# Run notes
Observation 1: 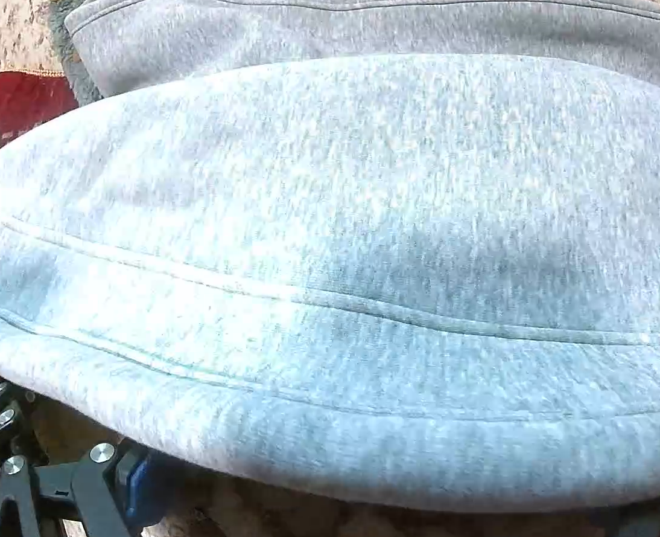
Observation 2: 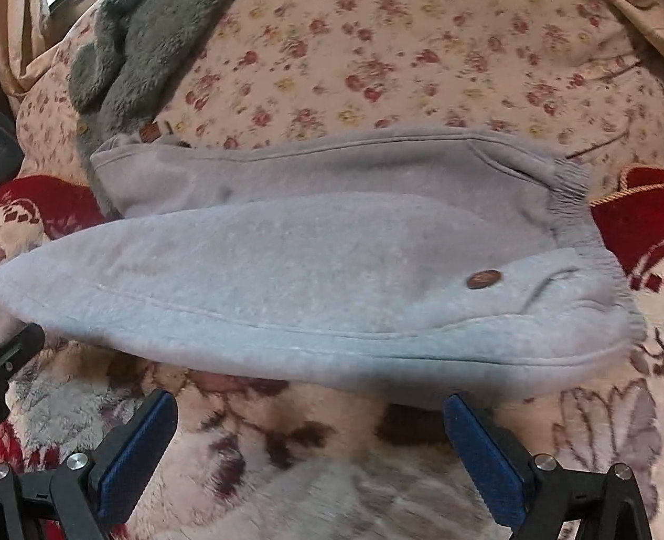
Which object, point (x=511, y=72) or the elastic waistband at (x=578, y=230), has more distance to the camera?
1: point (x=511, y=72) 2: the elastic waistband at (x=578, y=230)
1

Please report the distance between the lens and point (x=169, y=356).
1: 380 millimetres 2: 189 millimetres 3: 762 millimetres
2

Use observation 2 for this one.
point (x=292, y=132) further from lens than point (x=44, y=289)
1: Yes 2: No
1

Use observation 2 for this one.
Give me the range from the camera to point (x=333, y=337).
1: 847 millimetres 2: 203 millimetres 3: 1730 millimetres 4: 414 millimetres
2

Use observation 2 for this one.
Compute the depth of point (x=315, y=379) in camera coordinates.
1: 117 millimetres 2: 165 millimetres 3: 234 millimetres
2

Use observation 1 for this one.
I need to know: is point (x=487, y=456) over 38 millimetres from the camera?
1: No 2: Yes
2

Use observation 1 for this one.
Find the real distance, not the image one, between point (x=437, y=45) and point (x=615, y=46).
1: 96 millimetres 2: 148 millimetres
2

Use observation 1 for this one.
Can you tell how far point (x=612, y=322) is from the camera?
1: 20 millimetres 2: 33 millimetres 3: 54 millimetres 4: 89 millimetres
4

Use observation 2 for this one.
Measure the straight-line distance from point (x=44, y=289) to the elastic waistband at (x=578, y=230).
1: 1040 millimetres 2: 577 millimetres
2

